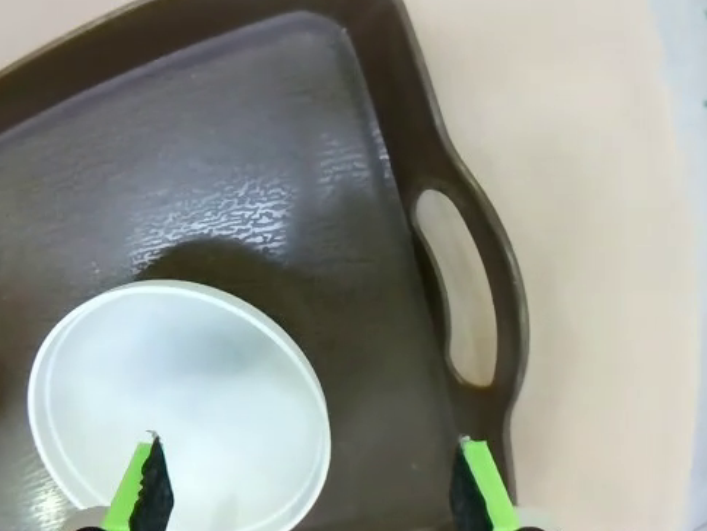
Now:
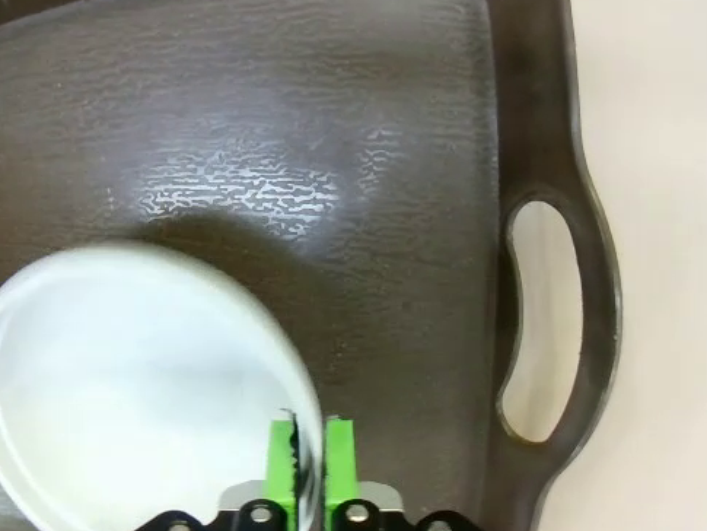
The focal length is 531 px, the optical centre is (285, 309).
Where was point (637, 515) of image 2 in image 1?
[613, 429]
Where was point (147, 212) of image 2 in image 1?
[129, 274]
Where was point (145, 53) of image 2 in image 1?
[95, 149]
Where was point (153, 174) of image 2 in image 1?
[126, 243]
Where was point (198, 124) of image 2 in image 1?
[151, 196]
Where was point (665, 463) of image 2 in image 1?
[621, 375]
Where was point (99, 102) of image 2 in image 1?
[70, 196]
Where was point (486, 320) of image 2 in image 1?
[417, 293]
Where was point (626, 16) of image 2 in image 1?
[469, 10]
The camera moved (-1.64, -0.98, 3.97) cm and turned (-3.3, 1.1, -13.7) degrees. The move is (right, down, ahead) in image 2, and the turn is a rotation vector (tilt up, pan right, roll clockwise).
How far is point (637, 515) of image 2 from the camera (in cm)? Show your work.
Match in image 1: (613, 429)
Lens distortion: too large to triangulate
Estimated depth ≈ 18.0 cm
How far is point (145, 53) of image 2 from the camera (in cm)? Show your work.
Match in image 1: (95, 149)
Lens distortion: too large to triangulate
Estimated depth ≈ 16.0 cm
